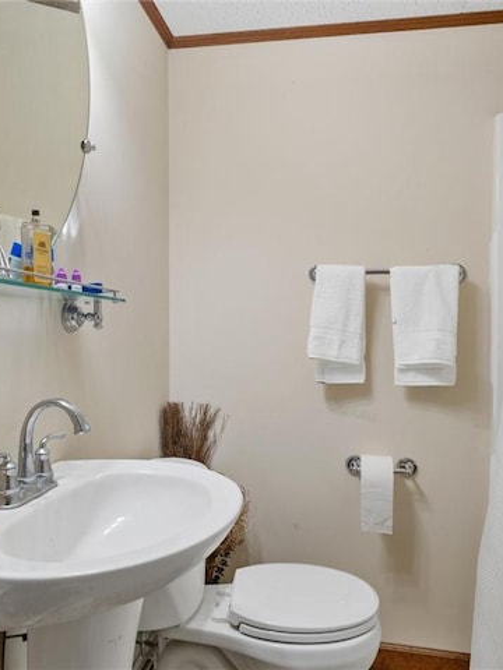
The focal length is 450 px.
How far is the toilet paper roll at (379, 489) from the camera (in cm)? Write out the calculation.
Edge pixels: (376, 455), (376, 534)
Real span ≈ 27.1 cm
Span in pixels = 534 - 455 = 79 px
Distance from the camera = focal length × real span / span in pixels = 450 × 27.1 / 79 = 154.4 cm
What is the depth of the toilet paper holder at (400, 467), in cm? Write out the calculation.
Edge pixels: (344, 465), (418, 469)
Real span ≈ 26.4 cm
Span in pixels = √((418 - 344)² + (469 - 465)²) = 74 px
Distance from the camera = focal length × real span / span in pixels = 450 × 26.4 / 74 = 160.5 cm
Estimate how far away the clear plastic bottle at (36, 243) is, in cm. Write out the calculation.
Edge pixels: (36, 209), (36, 284)
Real span ≈ 14.9 cm
Span in pixels = 284 - 209 = 75 px
Distance from the camera = focal length × real span / span in pixels = 450 × 14.9 / 75 = 89.4 cm
